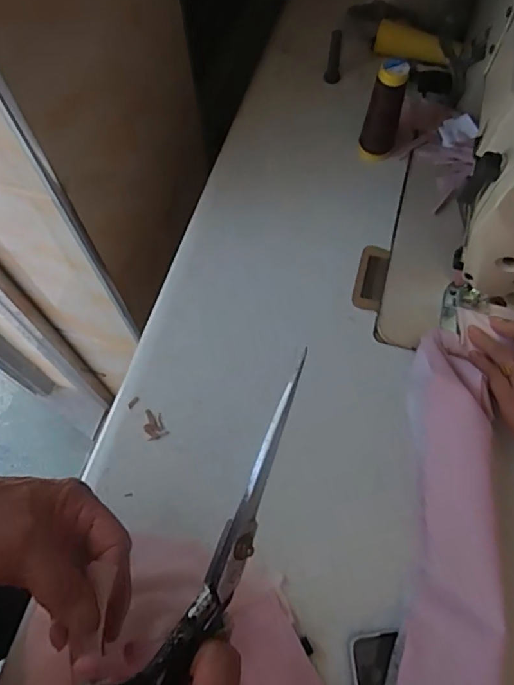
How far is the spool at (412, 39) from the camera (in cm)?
63.9
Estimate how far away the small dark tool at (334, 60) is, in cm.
63.8
